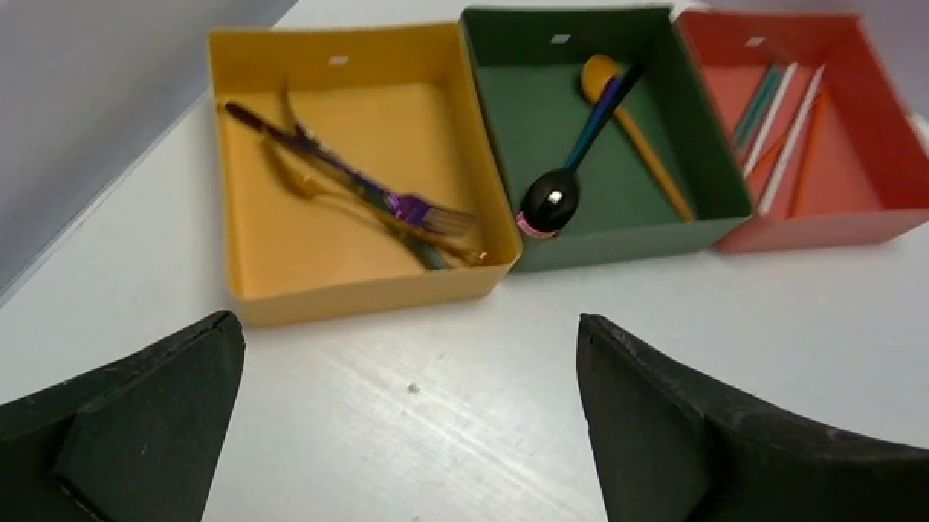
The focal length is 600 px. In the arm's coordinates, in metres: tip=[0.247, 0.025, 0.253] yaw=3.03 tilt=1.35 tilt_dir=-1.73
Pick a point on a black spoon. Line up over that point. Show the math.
Black spoon: pixel (550, 203)
Going straight down, the gripper lands at: (344, 461)
Gap right in the image ≈ 0.138 m
Gap up in the image ≈ 0.184 m
Image right, in the arm's axes = (cos(yaw), sin(yaw)) = (cos(3.03), sin(3.03)) = (-0.994, 0.111)
Image up, in the arm's axes = (-sin(yaw), cos(yaw)) = (-0.111, -0.994)
Move = gap right × image right + gap up × image up = 0.138 × (-0.994, 0.111) + 0.184 × (-0.111, -0.994) = (-0.158, -0.168) m
New position = tip + move = (0.247, 0.025) + (-0.158, -0.168) = (0.089, -0.143) m
Distance to move = √((-0.158)² + (-0.168)²) = 0.231 m
Already lined up (within 0.02 m)? 0.231 ≥ 0.02, so no
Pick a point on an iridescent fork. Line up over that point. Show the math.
Iridescent fork: pixel (411, 206)
Going straight down, the gripper lands at: (344, 461)
Gap right in the image ≈ 0.035 m
Gap up in the image ≈ 0.172 m
Image right, in the arm's axes = (cos(yaw), sin(yaw)) = (cos(3.03), sin(3.03)) = (-0.994, 0.111)
Image up, in the arm's axes = (-sin(yaw), cos(yaw)) = (-0.111, -0.994)
Move = gap right × image right + gap up × image up = 0.035 × (-0.994, 0.111) + 0.172 × (-0.111, -0.994) = (-0.054, -0.167) m
New position = tip + move = (0.247, 0.025) + (-0.054, -0.167) = (0.193, -0.142) m
Distance to move = √((-0.054)² + (-0.167)²) = 0.176 m
Already lined up (within 0.02 m)? 0.176 ≥ 0.02, so no
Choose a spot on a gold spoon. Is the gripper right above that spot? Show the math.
Gold spoon: pixel (631, 116)
Going straight down, the gripper lands at: (344, 461)
Gap right in the image ≈ 0.228 m
Gap up in the image ≈ 0.291 m
Image right, in the arm's axes = (cos(yaw), sin(yaw)) = (cos(3.03), sin(3.03)) = (-0.994, 0.111)
Image up, in the arm's axes = (-sin(yaw), cos(yaw)) = (-0.111, -0.994)
Move = gap right × image right + gap up × image up = 0.228 × (-0.994, 0.111) + 0.291 × (-0.111, -0.994) = (-0.259, -0.264) m
New position = tip + move = (0.247, 0.025) + (-0.259, -0.264) = (-0.012, -0.239) m
Distance to move = √((-0.259)² + (-0.264)²) = 0.370 m
Lined up (within 0.02 m)? 0.370 ≥ 0.02, so no
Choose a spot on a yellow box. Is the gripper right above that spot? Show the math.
Yellow box: pixel (352, 179)
Going straight down, the gripper lands at: (344, 461)
Gap right in the image ≈ -0.008 m
Gap up in the image ≈ 0.196 m
Image right, in the arm's axes = (cos(yaw), sin(yaw)) = (cos(3.03), sin(3.03)) = (-0.994, 0.111)
Image up, in the arm's axes = (-sin(yaw), cos(yaw)) = (-0.111, -0.994)
Move = gap right × image right + gap up × image up = -0.008 × (-0.994, 0.111) + 0.196 × (-0.111, -0.994) = (-0.014, -0.196) m
New position = tip + move = (0.247, 0.025) + (-0.014, -0.196) = (0.233, -0.171) m
Distance to move = √((-0.014)² + (-0.196)²) = 0.196 m
Lined up (within 0.02 m)? 0.196 ≥ 0.02, so no
